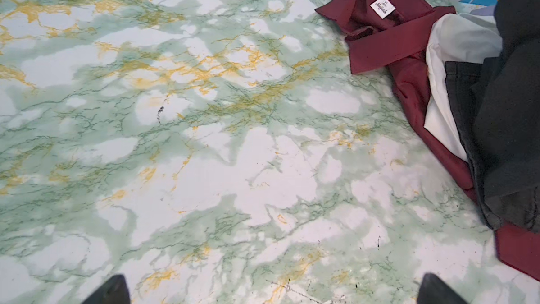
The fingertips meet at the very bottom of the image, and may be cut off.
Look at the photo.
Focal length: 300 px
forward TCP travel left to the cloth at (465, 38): 13.9 in
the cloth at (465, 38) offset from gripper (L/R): right 10.8 in
